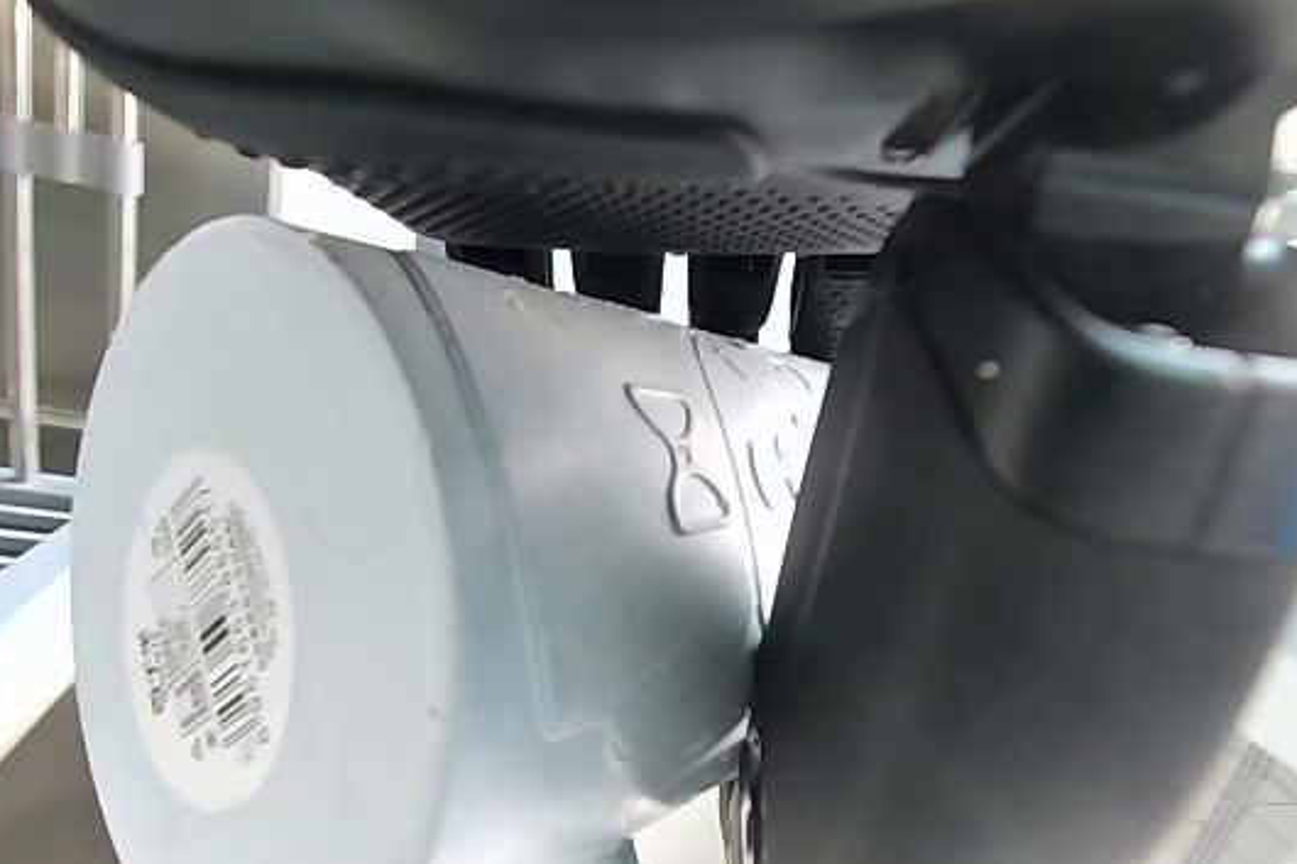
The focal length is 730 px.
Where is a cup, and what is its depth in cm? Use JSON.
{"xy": [431, 527], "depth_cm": 5.3}
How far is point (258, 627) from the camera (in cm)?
6.5
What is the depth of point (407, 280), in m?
0.061
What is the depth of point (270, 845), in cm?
6.6
